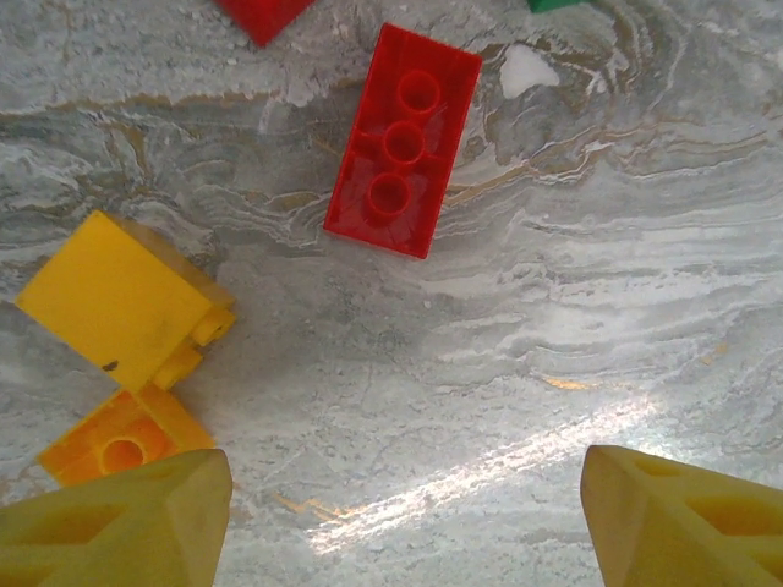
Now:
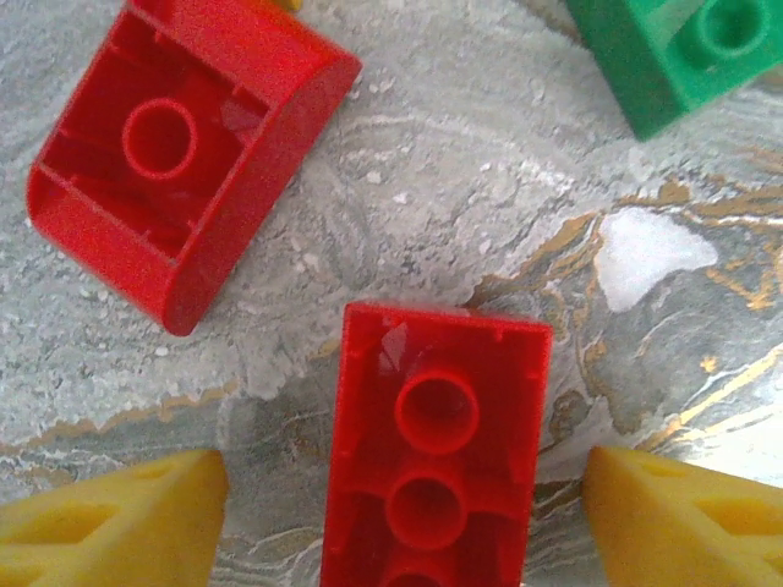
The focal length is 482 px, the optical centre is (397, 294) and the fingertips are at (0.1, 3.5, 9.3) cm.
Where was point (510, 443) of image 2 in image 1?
[452, 117]
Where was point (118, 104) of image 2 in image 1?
out of view
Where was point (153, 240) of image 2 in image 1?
out of view
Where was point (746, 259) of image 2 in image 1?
[571, 86]
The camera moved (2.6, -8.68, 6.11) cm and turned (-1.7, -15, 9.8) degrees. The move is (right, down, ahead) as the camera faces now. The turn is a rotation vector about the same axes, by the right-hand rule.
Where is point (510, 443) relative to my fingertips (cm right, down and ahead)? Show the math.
Same point in image 1: (452, 117)
Lens distortion: small
With the camera's turn undone = (452, 117) rotated by (1.7, 15, -9.8) degrees = (552, 71)
Disparity in y = 71 - 443 = -372 px
Pixels from centre = 71 - 294 = -223 px
Depth = (focal length × move down - pixels from centre × move ahead) / disparity = (482 × (-8.68) - (-223) × 6.11) / (-372) = (-4183.76 - (-1362.53)) / (-372) = -2821.23 / (-372) = 7.6 cm
Right of the camera = (x - centre x) × depth / focal length = (510 - 397) × 7.6 / 482 = 1.8 cm
Down from the camera = (y - centre y) × depth / focal length = (443 - 294) × 7.6 / 482 = 2.3 cm
From the fingertips = (right, down, depth) - fingertips = (1.8, 2.3, 7.6) - (0.1, 3.5, 9.3) = (1.7, -1.2, -1.7) cm
Is that point where the fingertips would close? maybe
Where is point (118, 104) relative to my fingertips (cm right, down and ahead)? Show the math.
Same point in image 1: out of view, so can't triangulate
Depth by eye ≈ 8.2 cm
Right of the camera = (x - centre x) × depth / focal length = (118 - 397) × 8.2 / 482 = -4.7 cm
Down from the camera = (y - centre y) × depth / focal length = (104 - 294) × 8.2 / 482 = -3.2 cm
From the fingertips = (right, down, depth) - fingertips = (-4.7, -3.2, 8.2) - (0.1, 3.5, 9.3) = (-4.8, -6.7, -1.1) cm
Is that point where the fingertips would close? no
